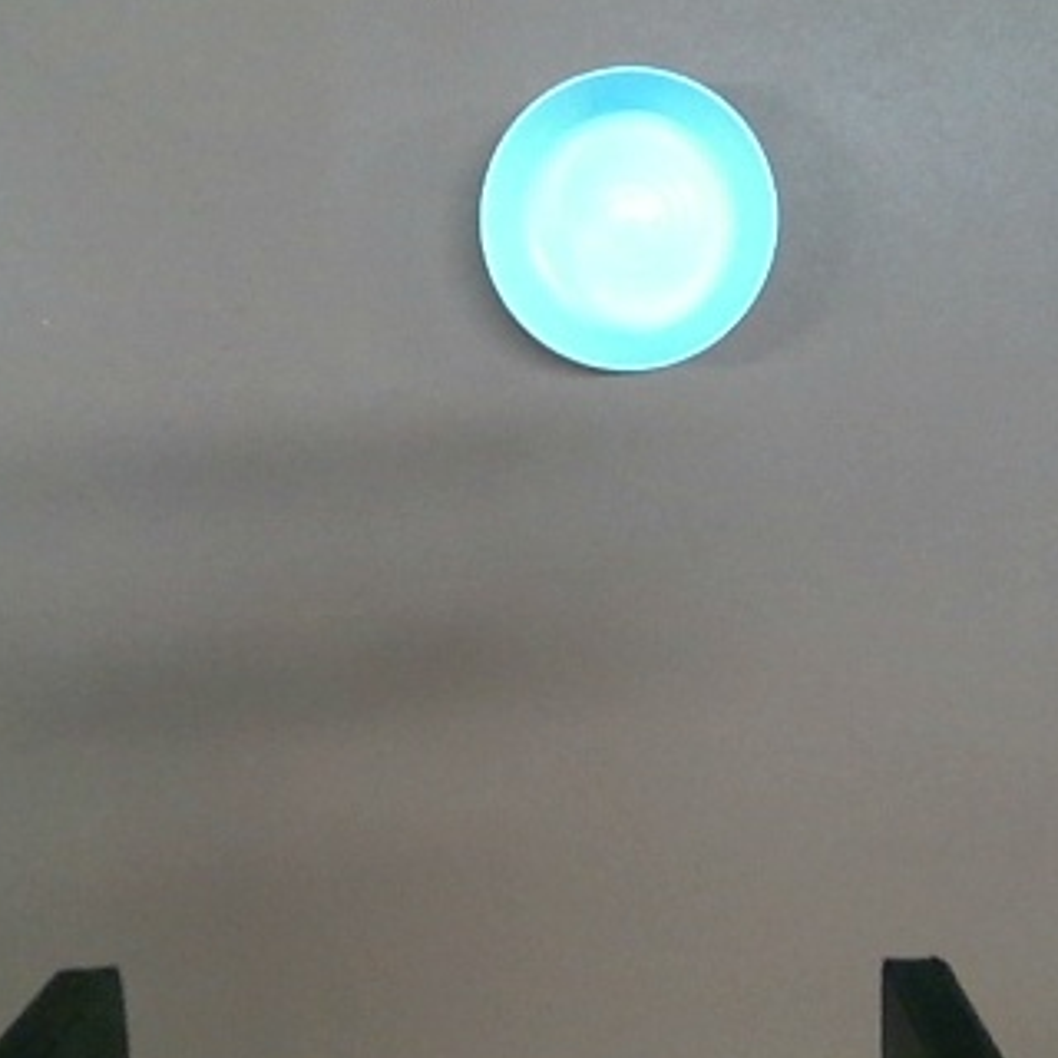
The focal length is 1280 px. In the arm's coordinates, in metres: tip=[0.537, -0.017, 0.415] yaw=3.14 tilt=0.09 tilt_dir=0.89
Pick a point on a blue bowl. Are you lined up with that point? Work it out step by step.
Blue bowl: pixel (629, 206)
Going straight down, the gripper lands at: (611, 475)
Offset right in the image: about 0.009 m
Offset up in the image: about 0.117 m
Image right, in the arm's axes = (cos(yaw), sin(yaw)) = (cos(3.14), sin(3.14)) = (-1.000, 0.002)
Image up, in the arm's axes = (-sin(yaw), cos(yaw)) = (-0.002, -1.000)
Move = offset right * image right + offset up * image up = 0.009 * (-1.000, 0.002) + 0.117 * (-0.002, -1.000) = (-0.009, -0.117) m
Target = tip + move = (0.537, -0.017) + (-0.009, -0.117) = (0.528, -0.134) m
Length of the move = sqrt((-0.009)^2 + (-0.117)^2) = 0.117 m
Lined up (within 0.02 m)? 0.117 >= 0.02, so no
